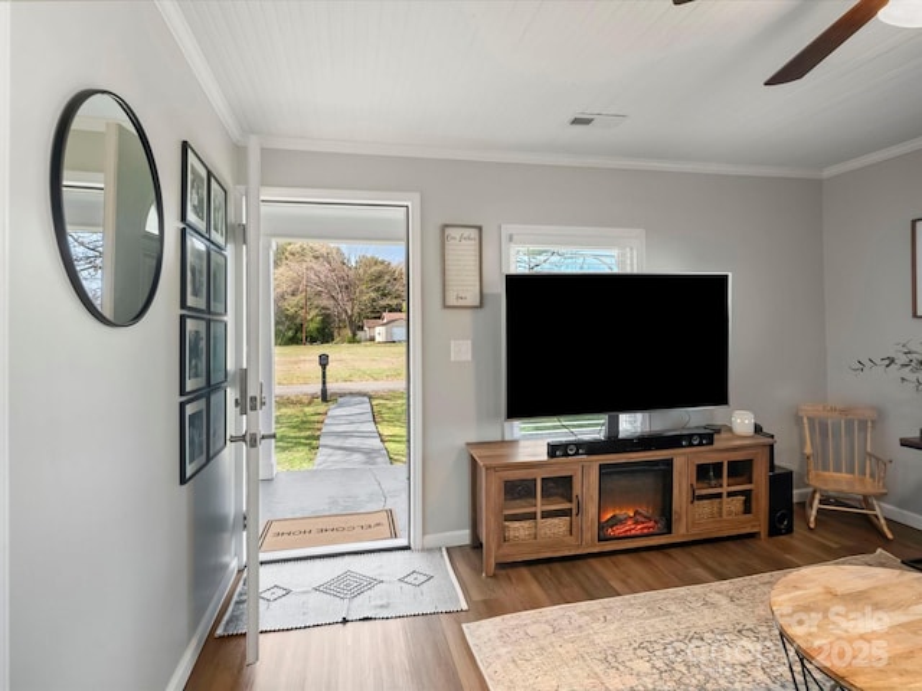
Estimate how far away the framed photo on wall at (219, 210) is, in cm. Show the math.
Endpoints: (218, 179), (218, 245)
Physical size: about 32.2 cm
Apparent size = 245 - 179 = 66 px
Focal length: about 490 px
Distance = focal length * physical size / apparent size = 490 * 32.2 / 66 = 239.1 cm
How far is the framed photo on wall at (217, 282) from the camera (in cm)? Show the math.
Endpoints: (218, 250), (217, 315)
Physical size: about 32.1 cm
Apparent size = sqrt((218 - 217)^2 + (315 - 250)^2) = 65 px
Distance = focal length * physical size / apparent size = 490 * 32.1 / 65 = 242.0 cm
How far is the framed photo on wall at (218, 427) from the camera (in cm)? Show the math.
Endpoints: (216, 388), (216, 455)
Physical size: about 32.6 cm
Apparent size = 455 - 388 = 67 px
Distance = focal length * physical size / apparent size = 490 * 32.6 / 67 = 238.4 cm
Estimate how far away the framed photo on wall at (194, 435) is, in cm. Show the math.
Endpoints: (194, 397), (194, 477)
Physical size: about 32.4 cm
Apparent size = 477 - 397 = 80 px
Distance = focal length * physical size / apparent size = 490 * 32.4 / 80 = 198.4 cm
